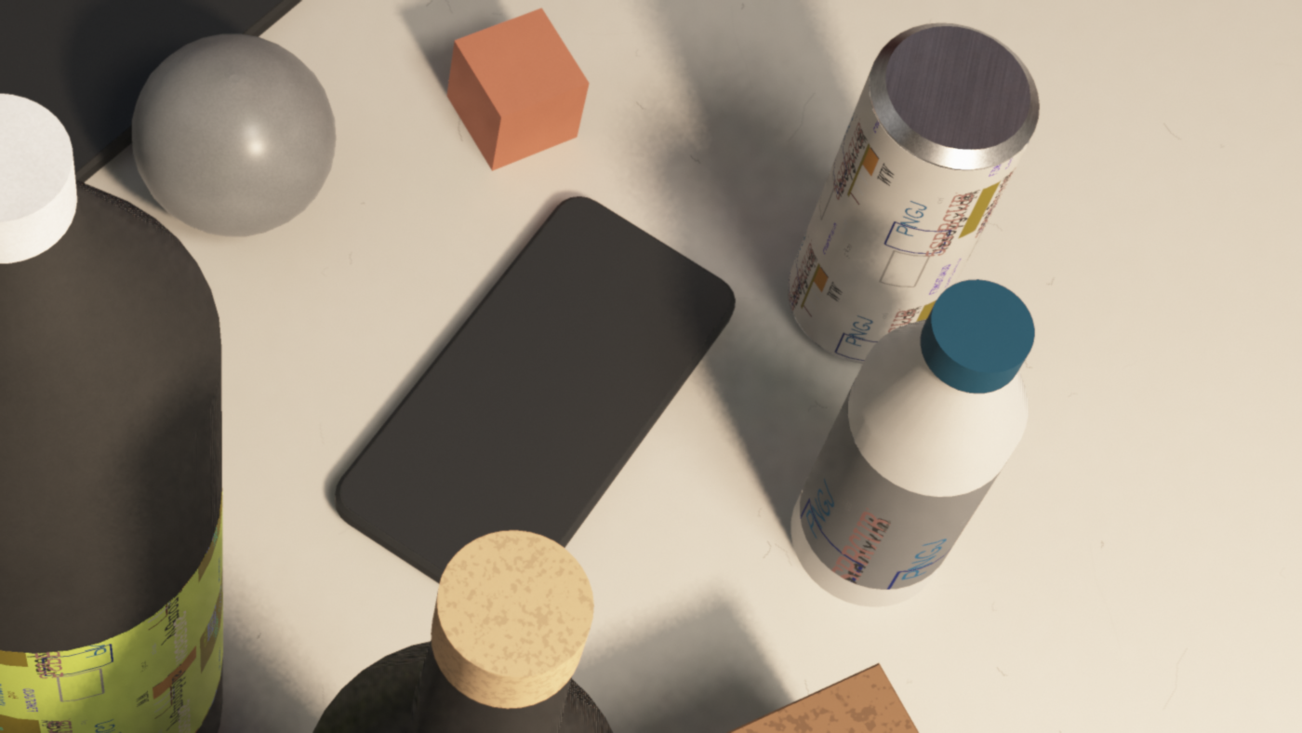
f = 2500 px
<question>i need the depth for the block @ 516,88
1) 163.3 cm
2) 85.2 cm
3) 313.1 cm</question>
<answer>2) 85.2 cm</answer>
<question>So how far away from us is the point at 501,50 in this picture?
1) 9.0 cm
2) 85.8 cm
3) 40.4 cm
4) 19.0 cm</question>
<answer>2) 85.8 cm</answer>
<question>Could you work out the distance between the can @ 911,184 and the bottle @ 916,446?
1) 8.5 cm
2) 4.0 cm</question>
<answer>1) 8.5 cm</answer>
